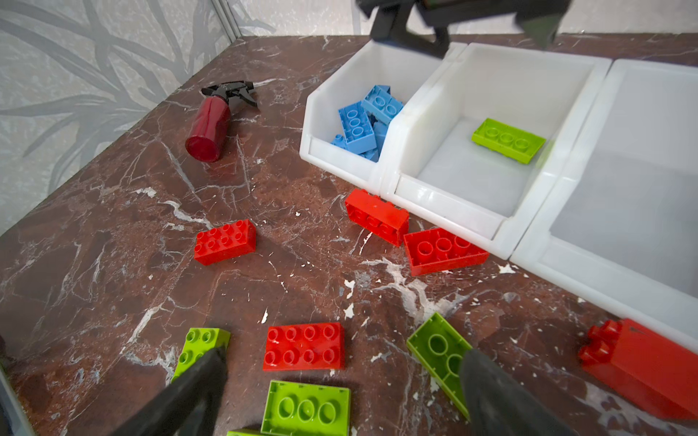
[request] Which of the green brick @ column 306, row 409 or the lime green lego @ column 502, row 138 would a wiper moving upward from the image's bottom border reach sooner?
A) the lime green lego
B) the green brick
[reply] B
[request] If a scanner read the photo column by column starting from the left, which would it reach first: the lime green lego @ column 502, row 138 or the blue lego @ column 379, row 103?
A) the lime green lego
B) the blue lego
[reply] B
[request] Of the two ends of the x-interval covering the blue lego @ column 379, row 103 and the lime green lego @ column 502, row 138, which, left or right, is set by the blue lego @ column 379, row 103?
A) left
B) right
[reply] A
